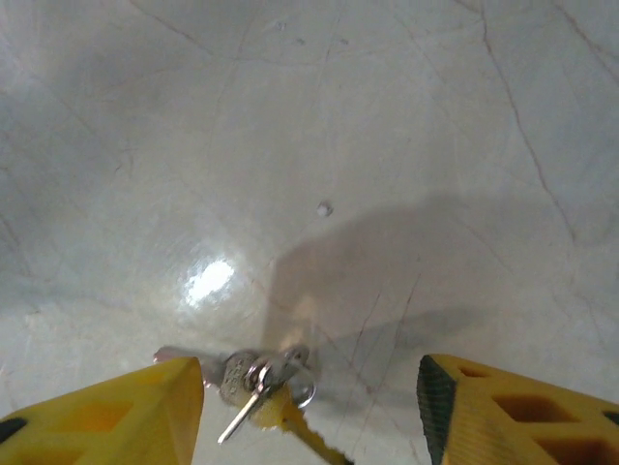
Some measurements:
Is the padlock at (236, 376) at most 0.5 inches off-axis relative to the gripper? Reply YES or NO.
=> NO
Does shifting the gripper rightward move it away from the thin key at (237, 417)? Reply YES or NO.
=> YES
